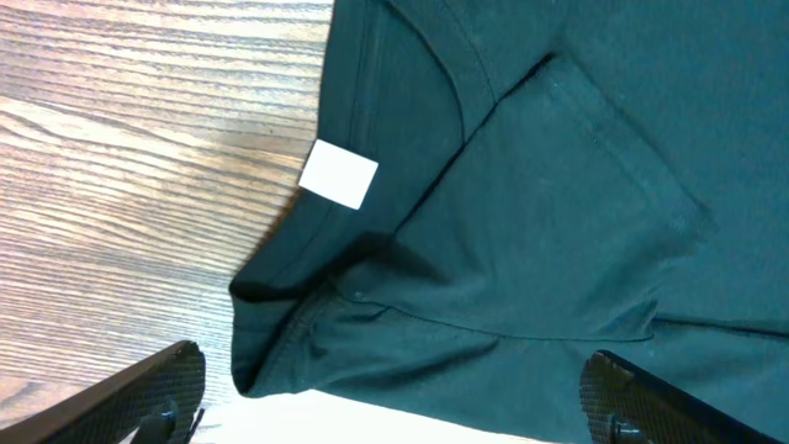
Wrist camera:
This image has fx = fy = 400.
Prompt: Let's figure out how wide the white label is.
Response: 34 mm.

